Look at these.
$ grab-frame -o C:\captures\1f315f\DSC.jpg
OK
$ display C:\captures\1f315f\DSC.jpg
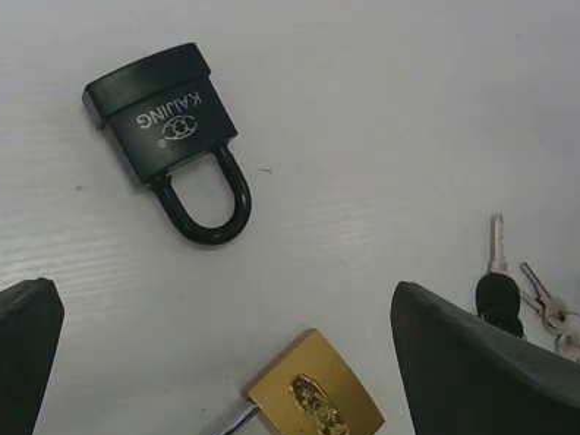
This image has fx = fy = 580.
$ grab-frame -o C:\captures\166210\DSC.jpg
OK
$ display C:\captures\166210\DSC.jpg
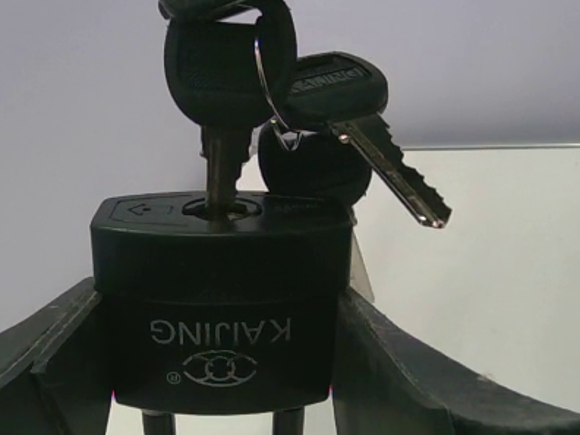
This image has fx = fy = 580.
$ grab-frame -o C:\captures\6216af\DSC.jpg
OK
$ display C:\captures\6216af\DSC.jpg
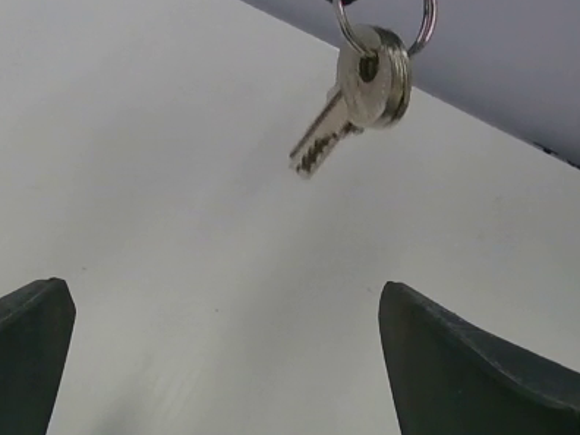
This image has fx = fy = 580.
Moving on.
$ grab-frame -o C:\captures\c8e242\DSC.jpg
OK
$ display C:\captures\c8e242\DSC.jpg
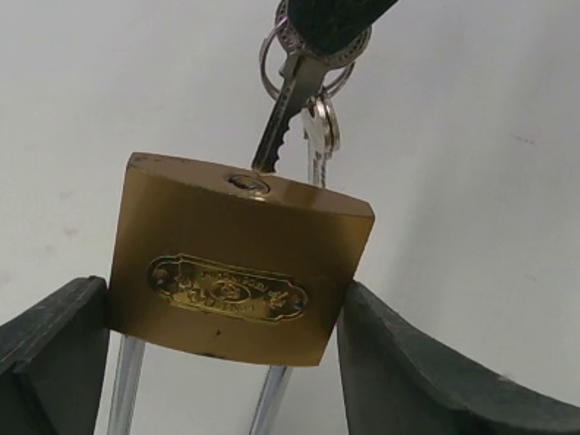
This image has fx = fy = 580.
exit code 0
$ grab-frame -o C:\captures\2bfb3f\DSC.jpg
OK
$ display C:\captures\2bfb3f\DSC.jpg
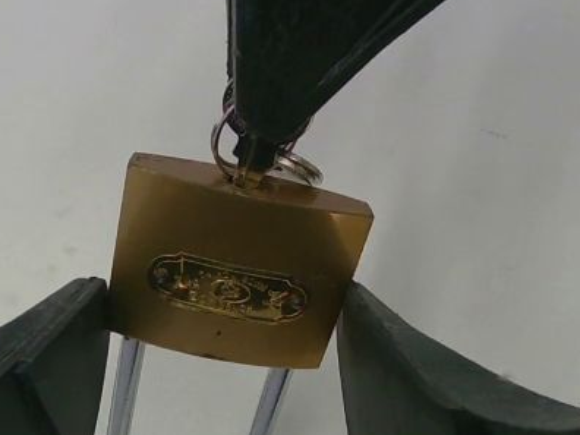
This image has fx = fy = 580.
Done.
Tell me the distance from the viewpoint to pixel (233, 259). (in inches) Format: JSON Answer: {"estimate_in": 5.1}
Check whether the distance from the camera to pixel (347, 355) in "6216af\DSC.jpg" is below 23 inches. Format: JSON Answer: {"estimate": true}
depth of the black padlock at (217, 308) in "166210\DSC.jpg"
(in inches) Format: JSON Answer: {"estimate_in": 4.7}
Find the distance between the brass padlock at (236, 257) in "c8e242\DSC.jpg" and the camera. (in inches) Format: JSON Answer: {"estimate_in": 5.0}
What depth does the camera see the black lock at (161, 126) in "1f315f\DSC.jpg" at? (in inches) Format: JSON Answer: {"estimate_in": 9.6}
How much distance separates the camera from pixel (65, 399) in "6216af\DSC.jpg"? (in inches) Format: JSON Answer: {"estimate_in": 11.0}
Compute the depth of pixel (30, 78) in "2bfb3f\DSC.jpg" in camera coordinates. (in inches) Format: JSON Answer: {"estimate_in": 17.3}
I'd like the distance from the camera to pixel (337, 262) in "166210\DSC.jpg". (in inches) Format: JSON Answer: {"estimate_in": 5.0}
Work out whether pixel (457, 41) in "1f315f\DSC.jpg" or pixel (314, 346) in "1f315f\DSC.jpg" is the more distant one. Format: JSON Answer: {"estimate": "pixel (457, 41) in \"1f315f\\DSC.jpg\""}
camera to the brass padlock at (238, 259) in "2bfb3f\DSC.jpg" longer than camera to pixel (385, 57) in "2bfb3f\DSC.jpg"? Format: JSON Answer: {"estimate": false}
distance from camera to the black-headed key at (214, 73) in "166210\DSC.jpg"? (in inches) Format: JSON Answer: {"estimate_in": 4.7}
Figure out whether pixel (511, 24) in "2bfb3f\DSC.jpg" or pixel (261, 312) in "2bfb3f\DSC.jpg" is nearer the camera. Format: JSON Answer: {"estimate": "pixel (261, 312) in \"2bfb3f\\DSC.jpg\""}
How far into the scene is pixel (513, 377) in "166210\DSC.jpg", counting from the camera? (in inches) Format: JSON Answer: {"estimate_in": 16.3}
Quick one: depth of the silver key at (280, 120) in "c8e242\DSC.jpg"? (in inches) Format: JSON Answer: {"estimate_in": 5.2}
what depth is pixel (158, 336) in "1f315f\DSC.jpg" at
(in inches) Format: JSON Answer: {"estimate_in": 9.8}
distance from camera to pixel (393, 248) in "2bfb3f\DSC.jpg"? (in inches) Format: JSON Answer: {"estimate_in": 13.5}
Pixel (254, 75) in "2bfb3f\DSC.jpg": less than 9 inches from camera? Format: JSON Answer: {"estimate": true}
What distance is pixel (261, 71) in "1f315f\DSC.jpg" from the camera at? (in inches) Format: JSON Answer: {"estimate_in": 11.8}
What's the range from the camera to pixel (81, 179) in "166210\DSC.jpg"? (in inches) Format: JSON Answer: {"estimate_in": 24.2}
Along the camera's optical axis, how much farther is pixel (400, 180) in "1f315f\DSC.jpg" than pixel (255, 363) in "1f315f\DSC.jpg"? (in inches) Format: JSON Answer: {"estimate_in": 2.3}
